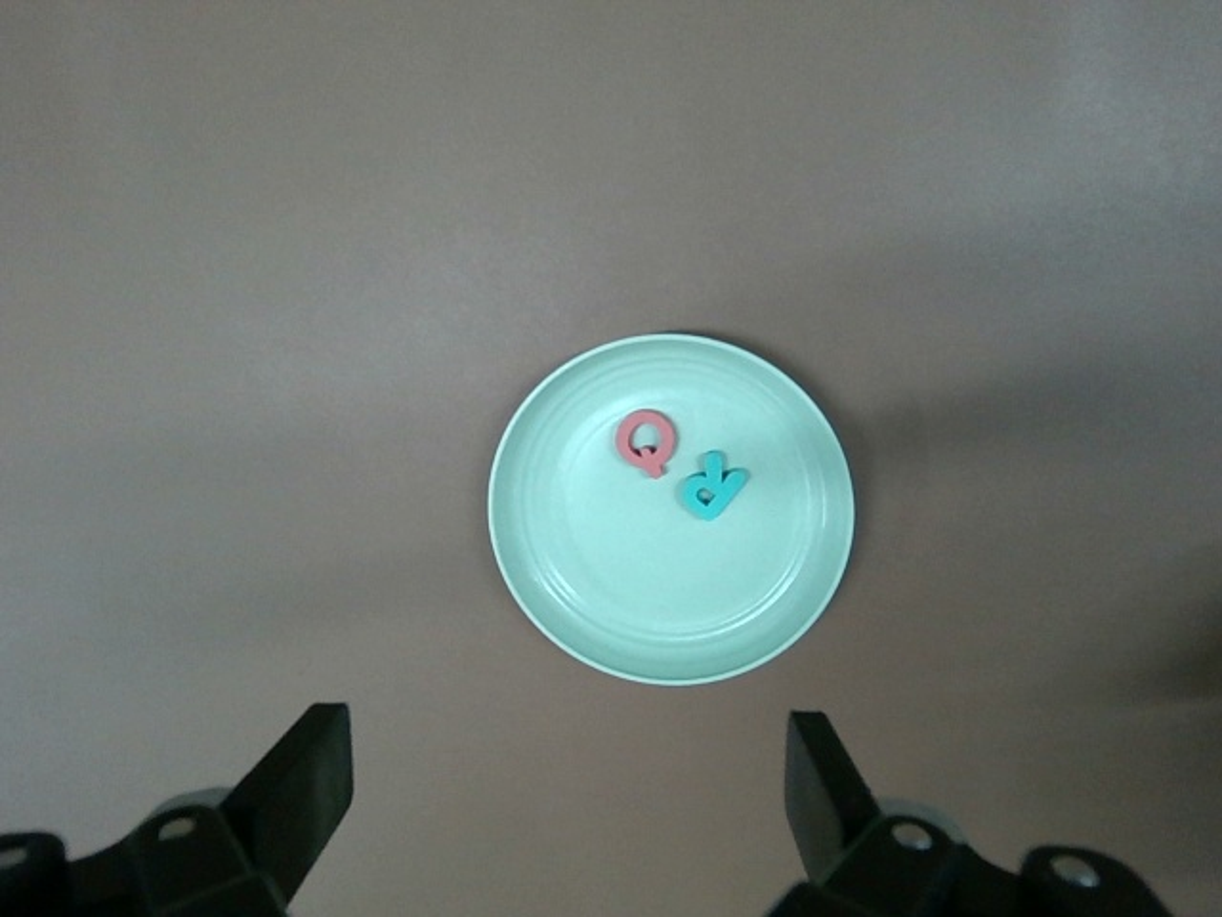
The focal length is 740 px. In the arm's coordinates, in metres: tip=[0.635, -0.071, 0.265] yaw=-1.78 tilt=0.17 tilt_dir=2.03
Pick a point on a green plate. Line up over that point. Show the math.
Green plate: pixel (573, 554)
Going straight down, the gripper lands at: (659, 487)
Offset right in the picture: about -0.051 m
Offset up in the picture: about -0.041 m
Picture right, in the arm's axes = (cos(yaw), sin(yaw)) = (cos(-1.78), sin(-1.78)) = (-0.208, -0.978)
Picture up, in the arm's axes = (-sin(yaw), cos(yaw)) = (0.978, -0.208)
Move = offset right * picture right + offset up * picture up = -0.051 * (-0.208, -0.978) + (-0.041) * (0.978, -0.208) = (-0.029, 0.058) m
Target = tip + move = (0.635, -0.071) + (-0.029, 0.058) = (0.606, -0.013) m
Length of the move = sqrt((-0.029)^2 + 0.058^2) = 0.065 m
Lined up before moving (within 0.02 m)? 0.065 >= 0.02, so no
